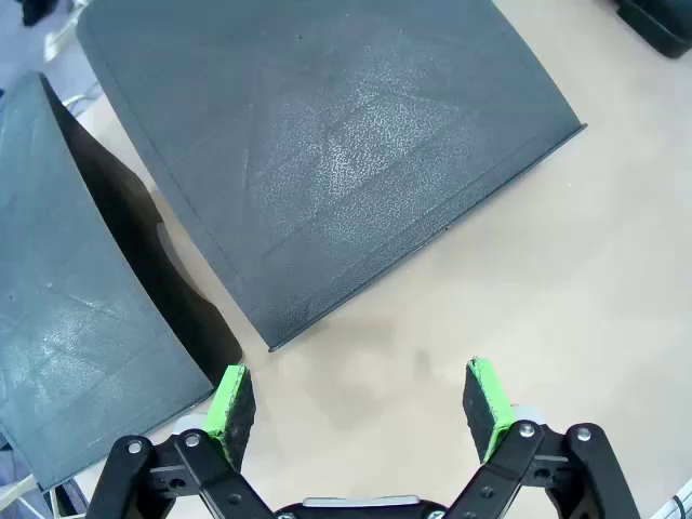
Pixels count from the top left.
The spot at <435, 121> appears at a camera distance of 18.6 centimeters.
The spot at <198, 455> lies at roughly 8.6 centimeters from the camera.
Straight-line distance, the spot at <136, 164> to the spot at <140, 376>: 17.9 centimeters.
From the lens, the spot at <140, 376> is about 19.7 centimeters away.
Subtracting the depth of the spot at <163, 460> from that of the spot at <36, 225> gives 10.0 centimeters.
